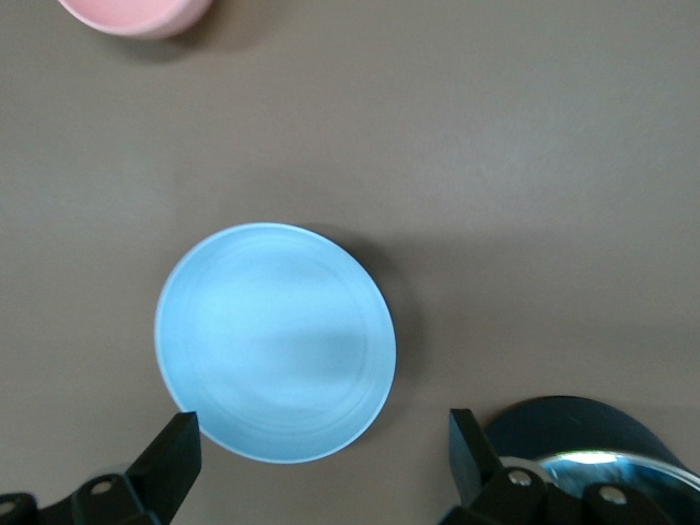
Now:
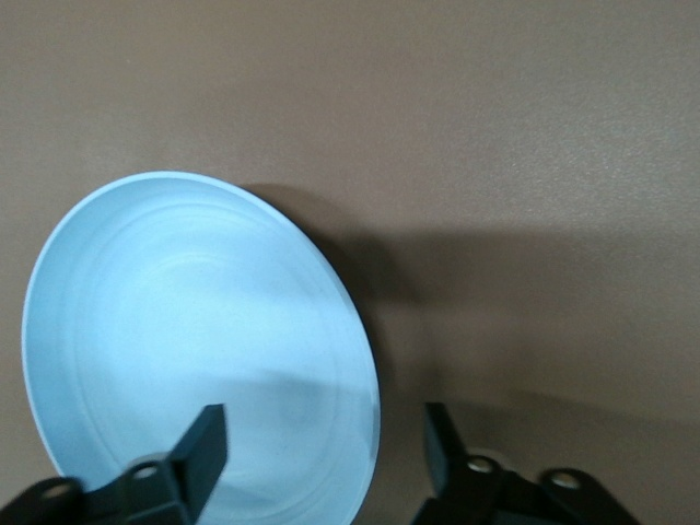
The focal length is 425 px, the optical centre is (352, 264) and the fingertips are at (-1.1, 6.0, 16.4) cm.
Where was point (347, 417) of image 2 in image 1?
[372, 352]
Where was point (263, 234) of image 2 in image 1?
[311, 251]
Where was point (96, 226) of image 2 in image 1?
[202, 260]
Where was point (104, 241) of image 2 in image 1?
[205, 268]
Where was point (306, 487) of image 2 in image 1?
[350, 397]
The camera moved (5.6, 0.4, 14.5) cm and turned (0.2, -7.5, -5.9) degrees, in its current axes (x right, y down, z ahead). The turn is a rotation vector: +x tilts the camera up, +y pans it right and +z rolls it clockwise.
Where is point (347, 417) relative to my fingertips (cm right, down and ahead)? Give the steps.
In image 1: (372, 352)
Lens distortion: small
Corrected for the turn = (372, 352) rotated by (-0.2, 7.5, 5.9) degrees = (419, 359)
Disparity in x = 419 - 347 = 72 px
Pixels from centre = 419 - 352 = 67 px
Depth = (focal length * move right - pixels from centre * move ahead) / disparity = (425 * 5.6 - 67 * 14.5) / 72 = (2380 - 971.5) / 72 = 1408.5 / 72 = 19.6 cm
Right of the camera = (x - centre x) * depth / focal length = (347 - 352) * 19.6 / 425 = -0.2 cm
Down from the camera = (y - centre y) * depth / focal length = (417 - 264) * 19.6 / 425 = 7.1 cm
Offset = (right, down, depth) - fingertips = (-0.2, 7.1, 19.6) - (-1.1, 6.0, 16.4) = (0.9, 1.1, 3.2) cm
If I closed now, would that point be between the fingertips? no
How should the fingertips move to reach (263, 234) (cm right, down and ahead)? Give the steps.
In image 1: (311, 251)
Lens distortion: small
Corrected for the turn = (311, 251) rotated by (-0.2, 7.5, 5.9) degrees = (368, 251)
Disparity in x = 368 - 263 = 105 px
Pixels from centre = 368 - 352 = 16 px
Depth = (focal length * move right - pixels from centre * move ahead) / disparity = (425 * 5.6 - 16 * 14.5) / 105 = (2380 - 232) / 105 = 2148 / 105 = 20.5 cm
Right of the camera = (x - centre x) * depth / focal length = (263 - 352) * 20.5 / 425 = -4.3 cm
Down from the camera = (y - centre y) * depth / focal length = (234 - 264) * 20.5 / 425 = -1.4 cm
Offset = (right, down, depth) - fingertips = (-4.3, -1.4, 20.5) - (-1.1, 6.0, 16.4) = (-3.2, -7.4, 4.1) cm
If I closed now, would that point be between the fingertips? no
